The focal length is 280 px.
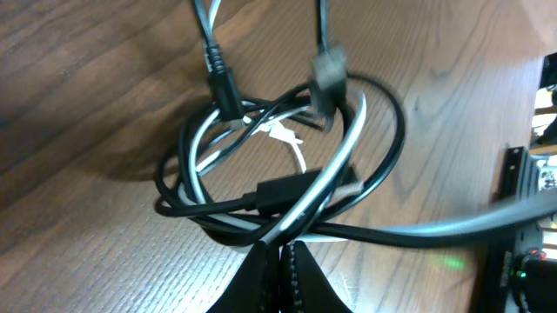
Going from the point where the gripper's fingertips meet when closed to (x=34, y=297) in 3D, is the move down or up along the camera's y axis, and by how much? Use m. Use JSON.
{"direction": "down", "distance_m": 0.035}

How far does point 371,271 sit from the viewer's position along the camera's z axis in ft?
0.828

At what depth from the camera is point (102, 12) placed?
0.561 feet

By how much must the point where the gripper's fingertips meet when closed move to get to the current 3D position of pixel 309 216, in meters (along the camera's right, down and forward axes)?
(0.011, -0.013, 0.005)

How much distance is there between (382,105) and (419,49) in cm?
11.8

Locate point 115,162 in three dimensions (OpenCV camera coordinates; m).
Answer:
(-0.096, 0.003, 0.163)

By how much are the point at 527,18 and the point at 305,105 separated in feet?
2.207

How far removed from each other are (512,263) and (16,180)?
0.465 meters

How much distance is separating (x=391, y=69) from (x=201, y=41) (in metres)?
0.213

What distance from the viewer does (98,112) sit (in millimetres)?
162

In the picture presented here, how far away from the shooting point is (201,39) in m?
0.202

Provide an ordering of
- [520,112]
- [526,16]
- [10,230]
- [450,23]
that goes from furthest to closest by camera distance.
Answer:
[526,16] → [520,112] → [450,23] → [10,230]

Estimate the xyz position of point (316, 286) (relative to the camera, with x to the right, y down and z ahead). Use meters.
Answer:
(0.008, 0.029, 0.063)

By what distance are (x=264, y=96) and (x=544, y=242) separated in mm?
394

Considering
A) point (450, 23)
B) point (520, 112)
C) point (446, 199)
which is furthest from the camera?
point (520, 112)

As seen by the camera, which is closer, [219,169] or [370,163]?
[219,169]

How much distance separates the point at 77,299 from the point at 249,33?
0.205 metres

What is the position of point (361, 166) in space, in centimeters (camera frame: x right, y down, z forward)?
(7.6, 0.9, 26.6)

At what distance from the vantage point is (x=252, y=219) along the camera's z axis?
0.361ft

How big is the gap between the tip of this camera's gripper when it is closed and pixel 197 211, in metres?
0.042

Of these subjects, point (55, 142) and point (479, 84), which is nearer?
point (55, 142)

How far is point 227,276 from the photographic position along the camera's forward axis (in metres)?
0.186

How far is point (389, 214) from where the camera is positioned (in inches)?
10.87

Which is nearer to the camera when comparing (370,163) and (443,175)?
(370,163)

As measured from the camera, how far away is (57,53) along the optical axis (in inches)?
6.13

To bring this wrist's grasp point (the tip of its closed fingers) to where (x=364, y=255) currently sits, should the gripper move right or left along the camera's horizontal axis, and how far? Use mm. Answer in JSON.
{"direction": "right", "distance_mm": 75}

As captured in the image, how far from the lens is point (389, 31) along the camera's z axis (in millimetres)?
324
